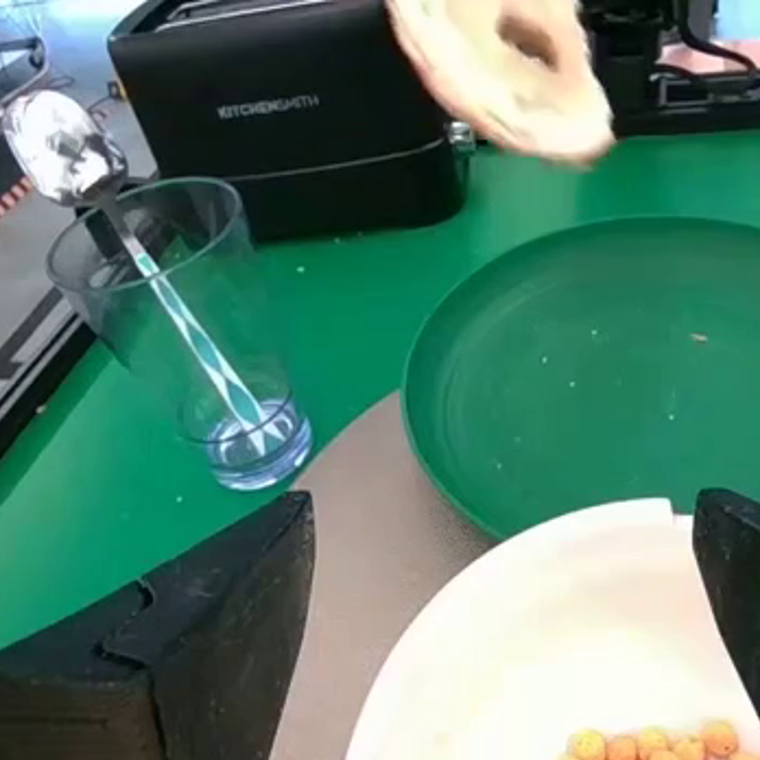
distance camera to the spoon seen at (68, 153) ... 32.6cm.
the spoon seen at (68, 153) horizontal side vs hand ... Left.
Wrist image vertical direction from the gripper axis for the spoon seen at (68, 153) ... Up.
